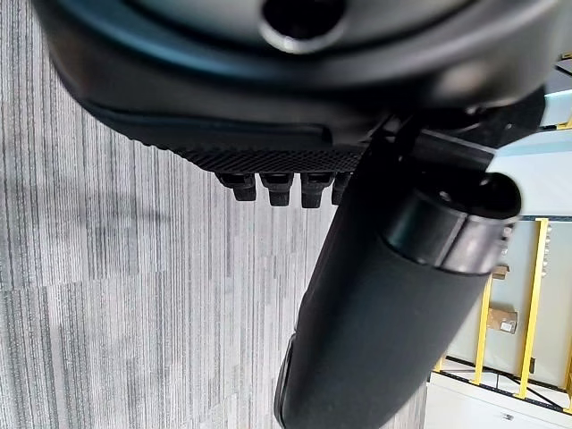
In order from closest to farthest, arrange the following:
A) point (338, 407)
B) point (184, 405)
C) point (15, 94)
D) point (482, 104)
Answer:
point (482, 104) → point (338, 407) → point (15, 94) → point (184, 405)

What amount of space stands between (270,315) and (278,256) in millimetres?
250

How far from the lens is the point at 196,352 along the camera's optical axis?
845mm

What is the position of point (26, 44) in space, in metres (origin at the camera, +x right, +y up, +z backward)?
(-0.496, 0.331, -0.480)

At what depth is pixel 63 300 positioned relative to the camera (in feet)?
1.856

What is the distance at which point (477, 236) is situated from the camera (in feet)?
0.184

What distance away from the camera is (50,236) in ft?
1.764

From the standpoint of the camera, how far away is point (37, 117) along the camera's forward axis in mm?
506

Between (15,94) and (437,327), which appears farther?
(15,94)

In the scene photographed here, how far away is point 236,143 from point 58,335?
0.732 metres

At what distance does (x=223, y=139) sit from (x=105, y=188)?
2.227ft

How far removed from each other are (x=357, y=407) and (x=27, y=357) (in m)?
0.734

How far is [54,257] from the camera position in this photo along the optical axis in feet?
1.793

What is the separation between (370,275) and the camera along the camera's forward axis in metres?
0.064

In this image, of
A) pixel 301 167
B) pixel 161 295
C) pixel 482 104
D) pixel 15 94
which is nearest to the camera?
pixel 482 104

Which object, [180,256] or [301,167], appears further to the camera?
[180,256]

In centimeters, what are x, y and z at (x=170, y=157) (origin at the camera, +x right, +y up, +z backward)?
(-33.9, 18.0, -71.4)

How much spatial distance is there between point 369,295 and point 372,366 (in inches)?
0.88

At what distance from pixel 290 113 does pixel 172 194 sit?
2.474 ft

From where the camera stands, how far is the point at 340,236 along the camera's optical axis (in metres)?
0.070

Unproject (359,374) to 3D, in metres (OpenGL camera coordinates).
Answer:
(0.016, -0.040, -0.075)

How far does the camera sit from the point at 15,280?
50.2cm

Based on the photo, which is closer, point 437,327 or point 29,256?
point 437,327
